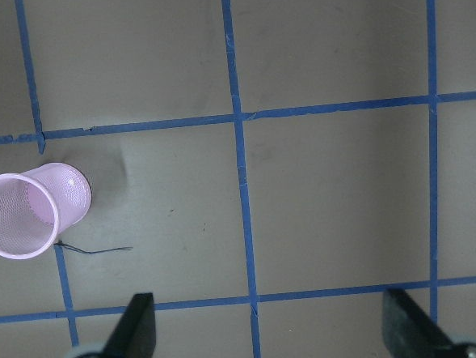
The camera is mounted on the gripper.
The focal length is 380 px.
<question>How far to go forward till I'm level with the cup near column 26, row 212? Reply in plain English.</question>
<answer>Along the tool axis, the cup near column 26, row 212 sits beyond the tool tip by 29.5 centimetres.</answer>
<question>How far to the side of the end effector does the cup near column 26, row 212 lie? Reply in plain English.</question>
<answer>The left/right gap between the gripper fingers and the cup near column 26, row 212 measures 27.1 centimetres to the left.</answer>
